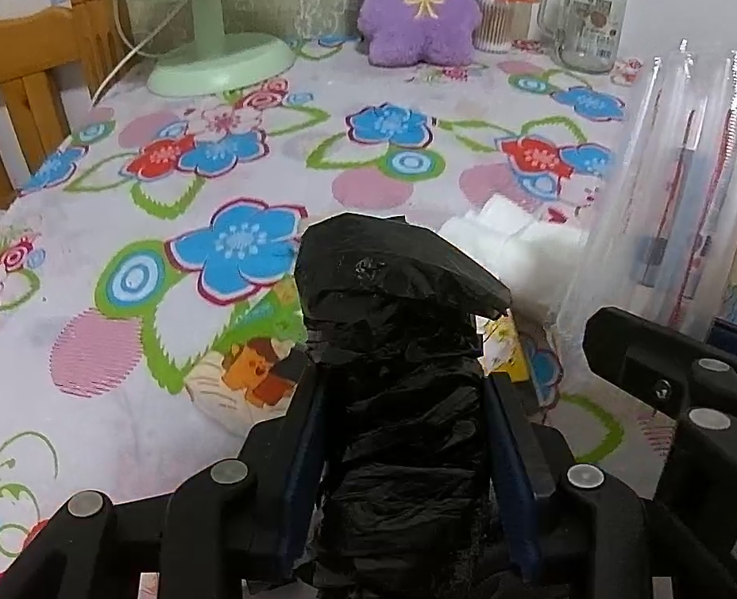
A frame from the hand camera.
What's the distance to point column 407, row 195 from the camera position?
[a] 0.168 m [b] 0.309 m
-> b
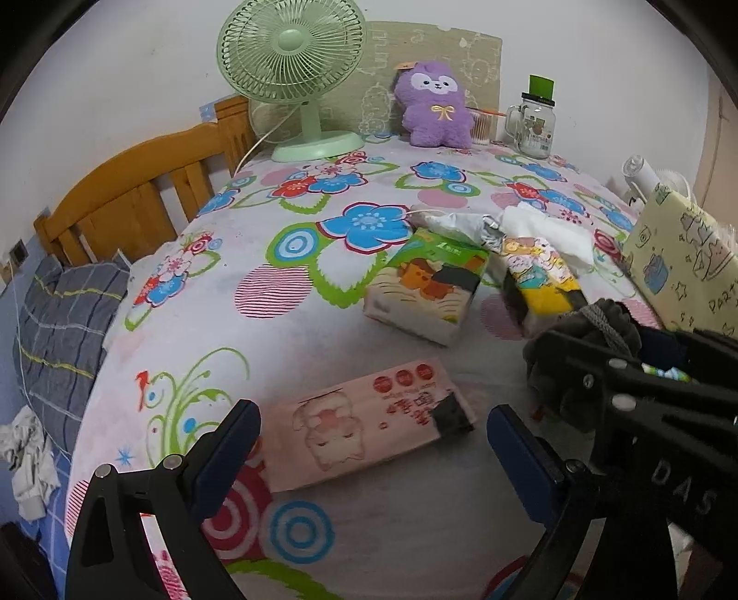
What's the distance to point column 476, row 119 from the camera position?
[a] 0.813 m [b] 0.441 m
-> b
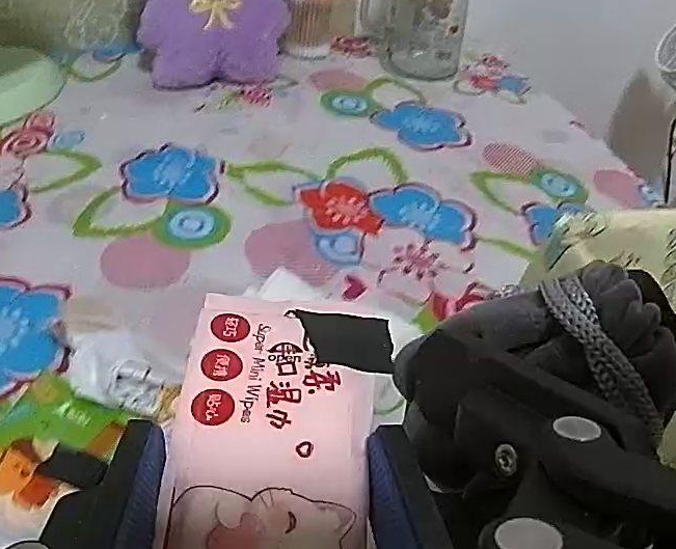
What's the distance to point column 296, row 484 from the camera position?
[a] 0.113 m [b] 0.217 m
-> a
